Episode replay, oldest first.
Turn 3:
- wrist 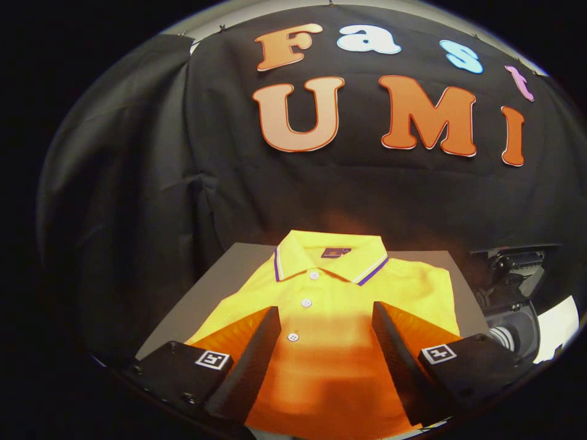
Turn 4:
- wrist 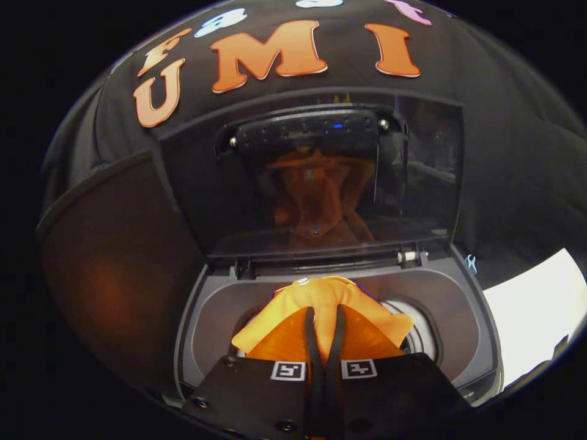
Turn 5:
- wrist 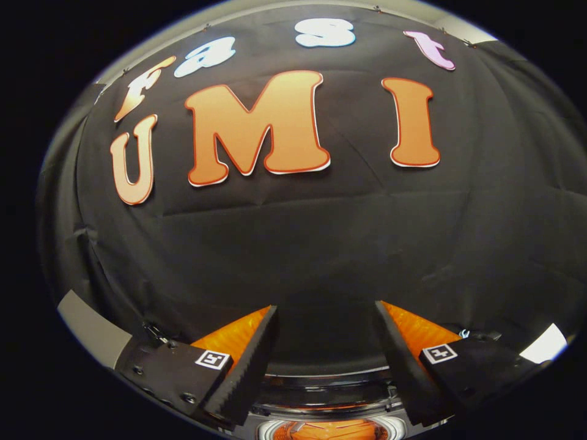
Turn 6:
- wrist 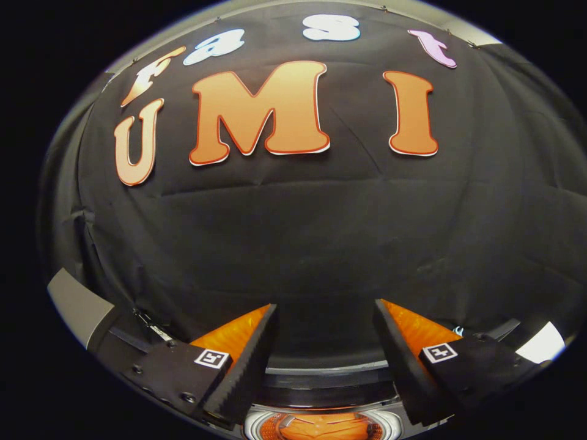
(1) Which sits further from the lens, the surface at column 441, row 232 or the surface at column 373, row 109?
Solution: The surface at column 441, row 232.
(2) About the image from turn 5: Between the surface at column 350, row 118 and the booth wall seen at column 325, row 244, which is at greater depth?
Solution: The booth wall seen at column 325, row 244.
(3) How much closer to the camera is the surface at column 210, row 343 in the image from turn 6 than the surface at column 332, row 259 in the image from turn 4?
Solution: 21.1 centimeters.
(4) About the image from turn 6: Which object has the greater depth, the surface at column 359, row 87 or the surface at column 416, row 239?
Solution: The surface at column 416, row 239.
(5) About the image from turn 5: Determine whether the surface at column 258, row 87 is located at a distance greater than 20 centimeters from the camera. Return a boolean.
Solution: True
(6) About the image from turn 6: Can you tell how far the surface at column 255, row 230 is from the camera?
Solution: ~52.6 centimeters.
